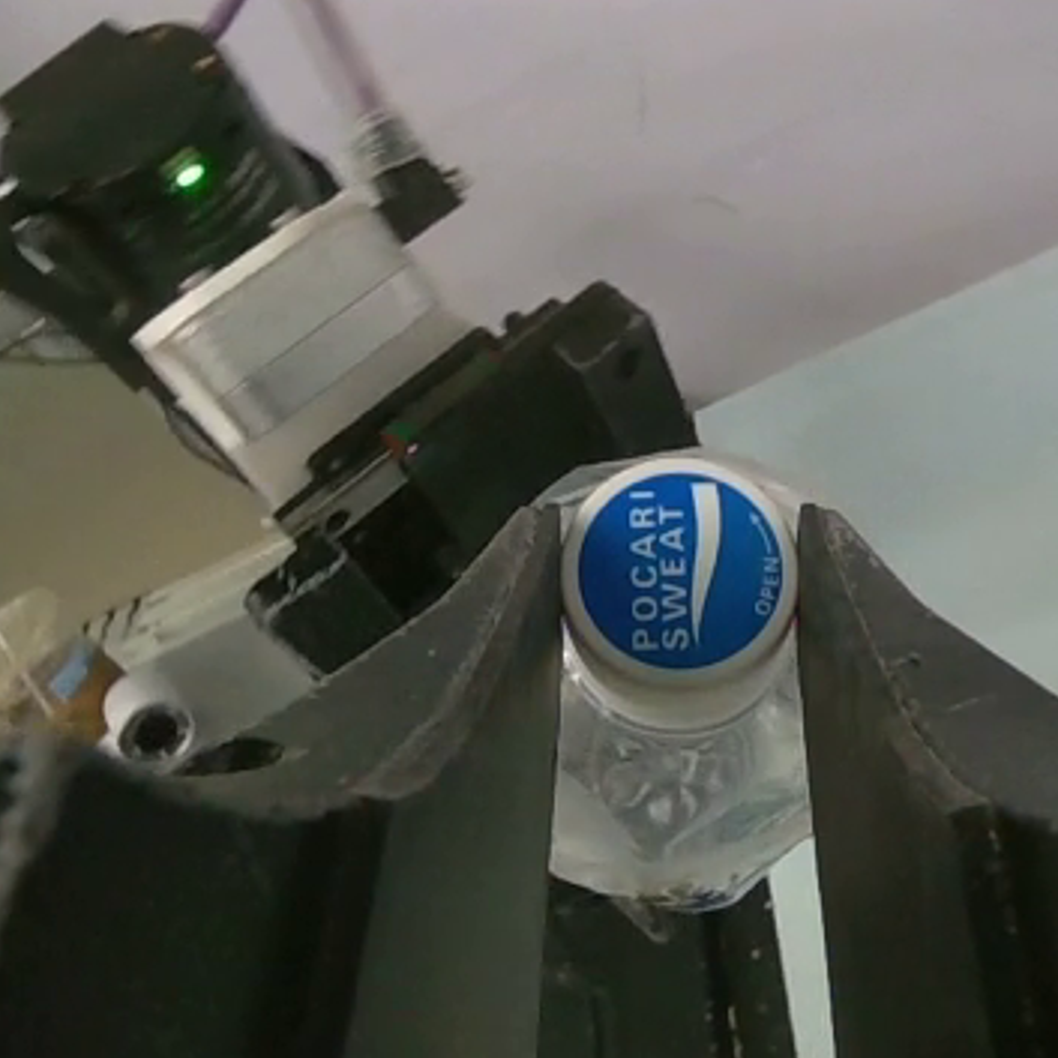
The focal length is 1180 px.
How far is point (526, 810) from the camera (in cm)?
10.8
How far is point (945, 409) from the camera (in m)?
0.758
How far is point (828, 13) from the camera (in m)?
0.761
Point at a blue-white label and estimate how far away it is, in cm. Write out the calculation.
Pixel: (684, 558)
Edge pixels: (580, 561), (780, 579)
Size in pixels = √((780 − 580)² + (579 − 561)²) = 201 px
Actual size ≈ 2.4 cm
Distance = focal length × actual size ÷ size in pixels = 1180 × 2.4 ÷ 201 = 14.1 cm
